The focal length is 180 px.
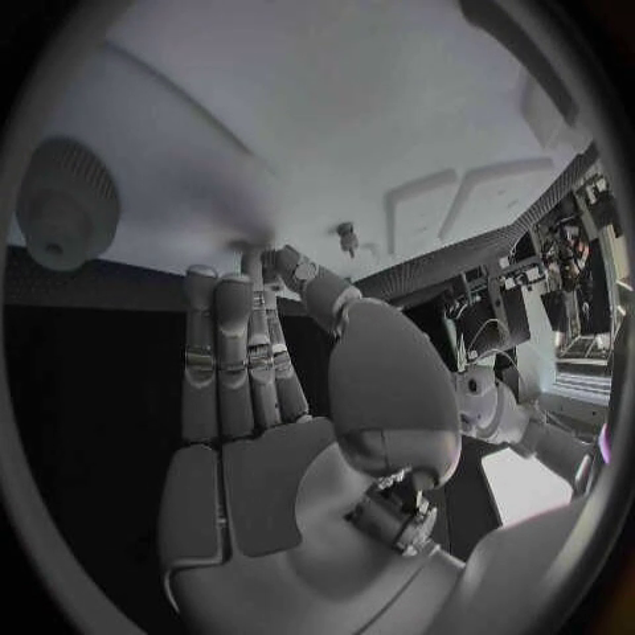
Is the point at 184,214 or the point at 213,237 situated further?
the point at 213,237

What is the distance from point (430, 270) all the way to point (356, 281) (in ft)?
0.705

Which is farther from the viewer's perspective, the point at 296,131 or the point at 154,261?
the point at 154,261

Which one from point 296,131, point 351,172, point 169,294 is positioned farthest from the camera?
point 169,294

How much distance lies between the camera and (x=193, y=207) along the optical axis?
0.072m

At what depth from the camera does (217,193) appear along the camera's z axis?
72mm

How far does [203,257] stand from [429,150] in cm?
15.2

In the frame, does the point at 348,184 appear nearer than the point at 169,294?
Yes

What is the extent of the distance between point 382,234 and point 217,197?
0.139 m

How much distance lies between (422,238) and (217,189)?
19.2 cm

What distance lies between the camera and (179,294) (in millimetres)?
156

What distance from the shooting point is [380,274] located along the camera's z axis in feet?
0.963

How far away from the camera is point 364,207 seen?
0.364ft

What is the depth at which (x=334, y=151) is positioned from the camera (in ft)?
0.218

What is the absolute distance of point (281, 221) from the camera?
108 mm

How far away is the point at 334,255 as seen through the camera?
176mm

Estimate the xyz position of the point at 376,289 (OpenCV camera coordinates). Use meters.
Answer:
(0.149, -0.051, 0.398)

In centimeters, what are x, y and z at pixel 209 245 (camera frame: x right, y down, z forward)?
(-6.9, -3.8, 10.5)

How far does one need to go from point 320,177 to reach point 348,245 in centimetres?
5.3

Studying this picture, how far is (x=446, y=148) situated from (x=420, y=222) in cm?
7.1

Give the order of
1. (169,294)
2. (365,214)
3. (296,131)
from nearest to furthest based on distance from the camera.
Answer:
(296,131), (365,214), (169,294)

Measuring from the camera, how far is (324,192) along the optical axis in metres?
0.092

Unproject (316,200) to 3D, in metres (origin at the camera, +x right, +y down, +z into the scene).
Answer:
(0.003, -0.055, 0.097)
